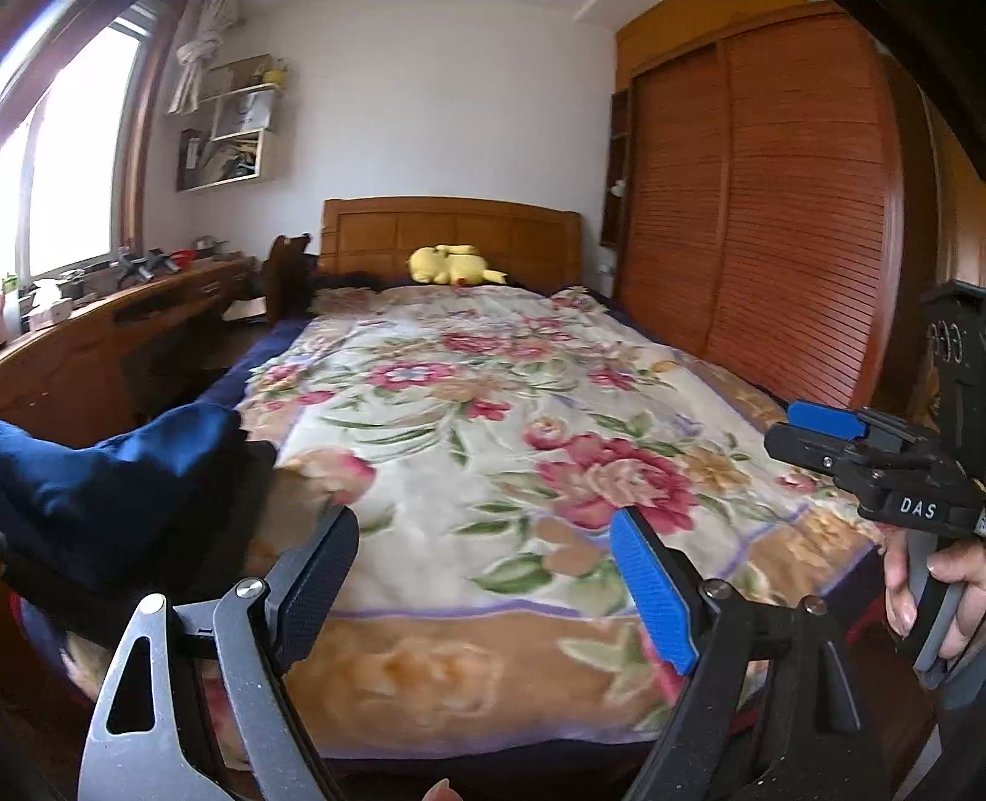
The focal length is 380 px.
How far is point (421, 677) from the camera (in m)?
0.238
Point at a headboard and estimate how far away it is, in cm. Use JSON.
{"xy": [368, 235], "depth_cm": 170.8}
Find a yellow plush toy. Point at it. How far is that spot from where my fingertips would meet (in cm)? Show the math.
Where the fingertips would meet: pixel (482, 513), depth: about 13.1 cm
Yellow plush toy: pixel (460, 265), depth: about 169.5 cm
Ahead = object depth - fingertip depth = 169.5 - 13.1 = 156.4 cm
Right of the fingertips: about -10.6 cm
Down from the fingertips: about -73.5 cm
Total distance = sqrt(ahead^2 + right^2 + down^2) = sqrt(156.4^2 + (-10.6)^2 + (-73.5)^2) = 173.1 cm
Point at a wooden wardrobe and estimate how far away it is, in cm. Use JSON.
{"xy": [765, 229], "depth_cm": 79.5}
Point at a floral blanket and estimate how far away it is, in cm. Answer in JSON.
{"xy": [484, 426], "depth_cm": 67.6}
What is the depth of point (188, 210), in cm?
135.2
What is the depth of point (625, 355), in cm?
103.0
